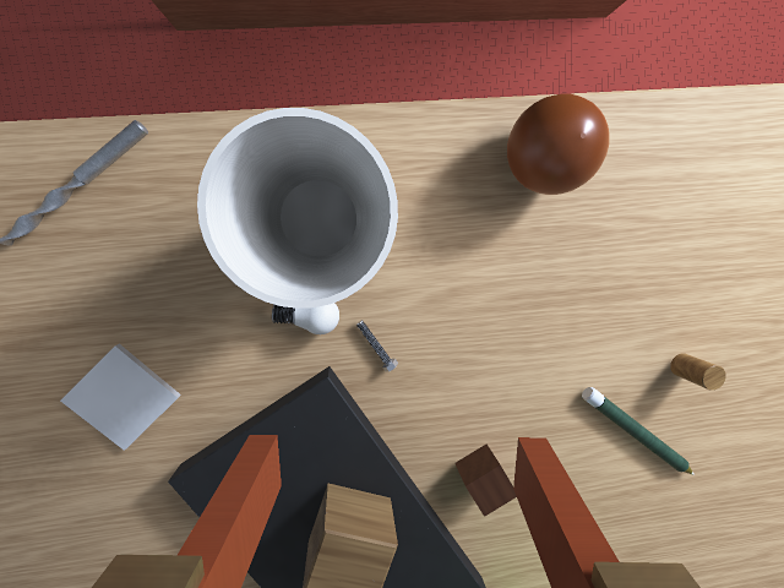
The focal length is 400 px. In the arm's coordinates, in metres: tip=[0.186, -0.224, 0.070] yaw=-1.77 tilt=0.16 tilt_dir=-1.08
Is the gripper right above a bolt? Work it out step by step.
Bolt: pixel (377, 347)
Where the gripper would land: (375, 356)
Offset right in the picture ≈ 0.001 m
Offset up in the picture ≈ 0.008 m
Picture right, in the arm's axes = (cos(yaw), sin(yaw)) = (cos(-1.77), sin(-1.77)) = (-0.198, -0.980)
Picture up, in the arm's axes = (-sin(yaw), cos(yaw)) = (0.980, -0.198)
Move = offset right * picture right + offset up * picture up = 0.001 * (-0.198, -0.980) + 0.008 * (0.980, -0.198) = (0.008, -0.003) m
Target = tip + move = (0.186, -0.224) + (0.008, -0.003) = (0.194, -0.227) m
Distance to move = sqrt(0.008^2 + (-0.003)^2) = 0.009 m
Lined up (within 0.02 m)? 0.009 < 0.02, so yes
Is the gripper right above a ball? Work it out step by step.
Ball: pixel (557, 143)
Where the gripper would land: (375, 356)
Offset right in the picture ≈ 0.095 m
Offset up in the picture ≈ 0.134 m
Picture right, in the arm's axes = (cos(yaw), sin(yaw)) = (cos(-1.77), sin(-1.77)) = (-0.198, -0.980)
Picture up, in the arm's axes = (-sin(yaw), cos(yaw)) = (0.980, -0.198)
Move = offset right * picture right + offset up * picture up = 0.095 * (-0.198, -0.980) + 0.134 * (0.980, -0.198) = (0.113, -0.120) m
Target = tip + move = (0.186, -0.224) + (0.113, -0.120) = (0.299, -0.344) m
Distance to move = sqrt(0.113^2 + (-0.120)^2) = 0.165 m
Lined up (within 0.02 m)? 0.165 >= 0.02, so no
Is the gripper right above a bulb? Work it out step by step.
Bulb: pixel (308, 317)
Where the gripper would land: (375, 356)
Offset right in the picture ≈ -0.042 m
Offset up in the picture ≈ 0.033 m
Picture right, in the arm's axes = (cos(yaw), sin(yaw)) = (cos(-1.77), sin(-1.77)) = (-0.198, -0.980)
Picture up, in the arm's axes = (-sin(yaw), cos(yaw)) = (0.980, -0.198)
Move = offset right * picture right + offset up * picture up = -0.042 * (-0.198, -0.980) + 0.033 * (0.980, -0.198) = (0.041, 0.035) m
Target = tip + move = (0.186, -0.224) + (0.041, 0.035) = (0.227, -0.189) m
Distance to move = sqrt(0.041^2 + 0.035^2) = 0.054 m
Lined up (within 0.02 m)? 0.054 >= 0.02, so no
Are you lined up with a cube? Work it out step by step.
Cube: pixel (350, 540)
Where the gripper would land: (375, 356)
Offset right in the picture ≈ -0.018 m
Offset up in the picture ≈ -0.086 m
Picture right, in the arm's axes = (cos(yaw), sin(yaw)) = (cos(-1.77), sin(-1.77)) = (-0.198, -0.980)
Picture up, in the arm's axes = (-sin(yaw), cos(yaw)) = (0.980, -0.198)
Move = offset right * picture right + offset up * picture up = -0.018 * (-0.198, -0.980) + (-0.086) * (0.980, -0.198) = (-0.081, 0.035) m
Target = tip + move = (0.186, -0.224) + (-0.081, 0.035) = (0.105, -0.189) m
Distance to move = sqrt((-0.081)^2 + 0.035^2) = 0.088 m
Lined up (within 0.02 m)? 0.088 >= 0.02, so no
